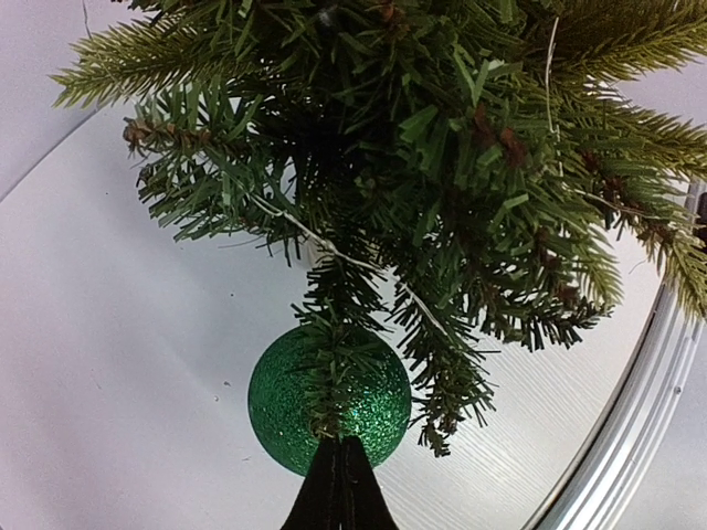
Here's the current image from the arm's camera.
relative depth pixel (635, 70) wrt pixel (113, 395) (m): -0.228
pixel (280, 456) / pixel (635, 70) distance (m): 0.165
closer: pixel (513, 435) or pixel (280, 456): pixel (280, 456)
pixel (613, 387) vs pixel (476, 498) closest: pixel (476, 498)
